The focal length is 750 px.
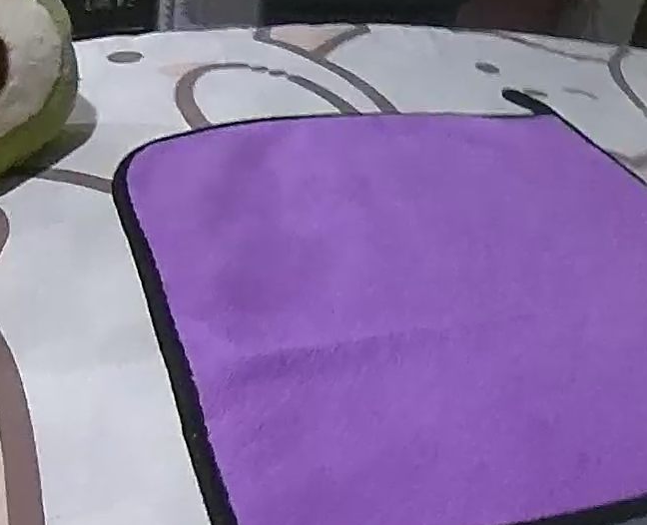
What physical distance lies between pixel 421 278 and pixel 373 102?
0.646 feet

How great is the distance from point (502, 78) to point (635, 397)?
34.3 centimetres

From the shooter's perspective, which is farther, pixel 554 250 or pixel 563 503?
pixel 554 250

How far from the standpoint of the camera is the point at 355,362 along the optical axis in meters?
0.257

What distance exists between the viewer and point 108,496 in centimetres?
20.9

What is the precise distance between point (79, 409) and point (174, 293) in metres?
0.062

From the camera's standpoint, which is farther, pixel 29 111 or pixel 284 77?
pixel 284 77

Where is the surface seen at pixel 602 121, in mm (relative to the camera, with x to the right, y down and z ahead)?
(193, -110, 509)

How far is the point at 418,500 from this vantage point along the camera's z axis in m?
0.209

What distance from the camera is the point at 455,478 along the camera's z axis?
0.218m

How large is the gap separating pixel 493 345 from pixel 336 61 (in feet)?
1.025

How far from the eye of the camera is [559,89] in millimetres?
547

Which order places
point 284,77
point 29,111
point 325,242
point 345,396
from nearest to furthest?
point 345,396, point 325,242, point 29,111, point 284,77

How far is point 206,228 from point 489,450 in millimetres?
157

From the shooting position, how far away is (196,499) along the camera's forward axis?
211 mm

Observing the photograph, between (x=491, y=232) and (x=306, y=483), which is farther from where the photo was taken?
(x=491, y=232)

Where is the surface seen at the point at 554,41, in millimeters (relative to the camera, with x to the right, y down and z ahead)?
(204, -219, 665)

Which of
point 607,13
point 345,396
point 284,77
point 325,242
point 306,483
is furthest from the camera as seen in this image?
point 607,13

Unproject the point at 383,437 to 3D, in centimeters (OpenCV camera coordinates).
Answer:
(1.9, 5.5, 22.9)

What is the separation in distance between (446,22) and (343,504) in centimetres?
126.4

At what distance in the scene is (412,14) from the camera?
51.08 inches

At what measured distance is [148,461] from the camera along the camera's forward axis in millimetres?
221

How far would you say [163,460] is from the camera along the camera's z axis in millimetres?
222
